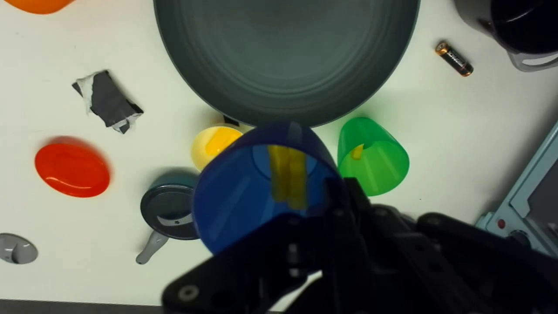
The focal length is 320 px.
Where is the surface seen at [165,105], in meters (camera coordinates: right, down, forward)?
(-0.144, -0.065, 0.400)

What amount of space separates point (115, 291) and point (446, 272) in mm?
703

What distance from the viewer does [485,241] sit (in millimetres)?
107

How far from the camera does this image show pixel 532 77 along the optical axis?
0.374 metres

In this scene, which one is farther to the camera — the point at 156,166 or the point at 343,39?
the point at 156,166

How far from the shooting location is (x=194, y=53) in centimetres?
34.8

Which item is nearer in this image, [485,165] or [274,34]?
[274,34]

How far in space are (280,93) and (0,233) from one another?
1.741ft

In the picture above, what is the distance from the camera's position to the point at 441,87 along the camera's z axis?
38.2 cm

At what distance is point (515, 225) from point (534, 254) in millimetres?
413

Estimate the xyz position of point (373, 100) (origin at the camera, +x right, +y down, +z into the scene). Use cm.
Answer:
(11.4, -7.1, 39.2)

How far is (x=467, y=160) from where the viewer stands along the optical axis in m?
0.442

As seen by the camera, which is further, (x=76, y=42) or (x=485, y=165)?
(x=485, y=165)

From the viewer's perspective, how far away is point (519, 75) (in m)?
0.372

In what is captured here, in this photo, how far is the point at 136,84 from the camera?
386 millimetres

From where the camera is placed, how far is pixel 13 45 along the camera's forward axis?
0.359 metres

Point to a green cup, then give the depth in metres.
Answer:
(375, 161), 0.409 metres

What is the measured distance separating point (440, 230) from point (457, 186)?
1.343 ft
